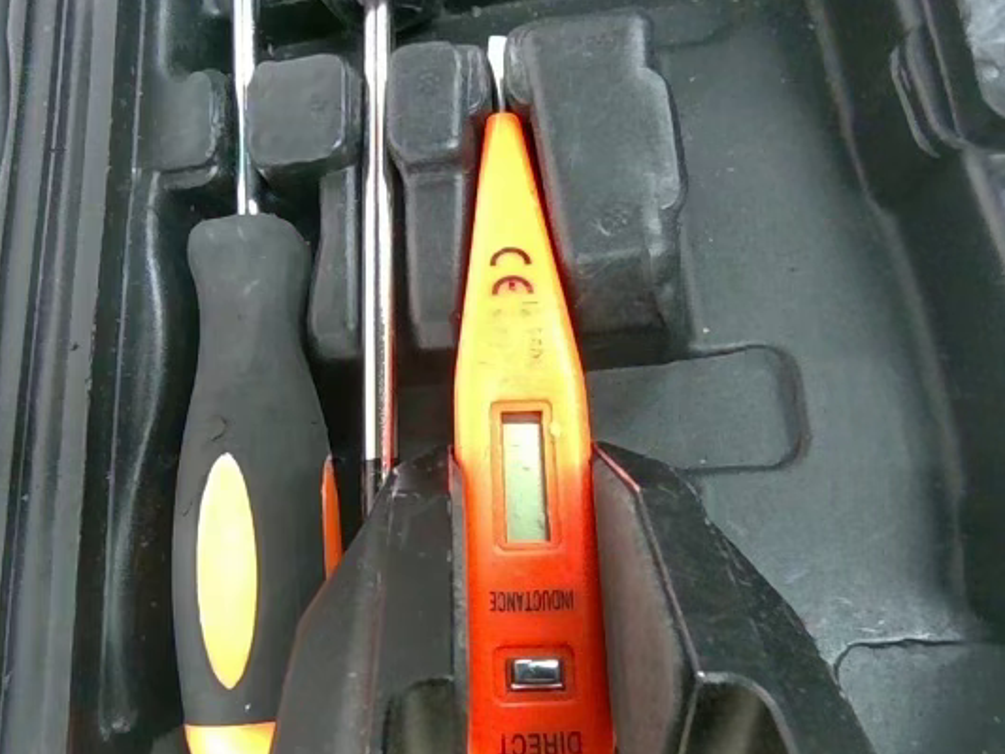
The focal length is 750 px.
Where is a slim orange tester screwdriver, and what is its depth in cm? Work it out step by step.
Position in the image: (523, 489)
Edge pixels: (463, 488), (592, 484)
Span in the image = sqrt((592 - 463)^2 + (488 - 484)^2) = 129 px
Actual span: about 1.6 cm
Distance = focal length * actual span / span in the image = 750 * 1.6 / 129 = 9.3 cm
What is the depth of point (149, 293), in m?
0.118
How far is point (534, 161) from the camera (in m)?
0.113
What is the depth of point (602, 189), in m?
0.106
